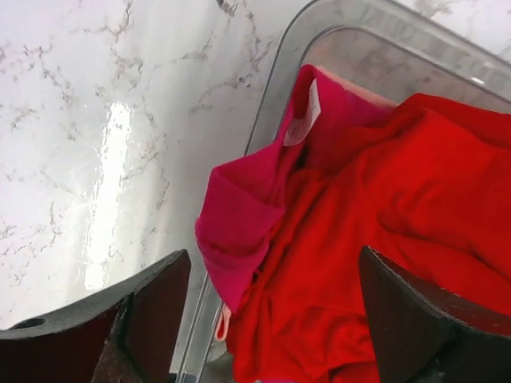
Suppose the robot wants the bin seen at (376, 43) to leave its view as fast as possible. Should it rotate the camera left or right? Left
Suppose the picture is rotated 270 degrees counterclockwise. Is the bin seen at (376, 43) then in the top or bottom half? Bottom
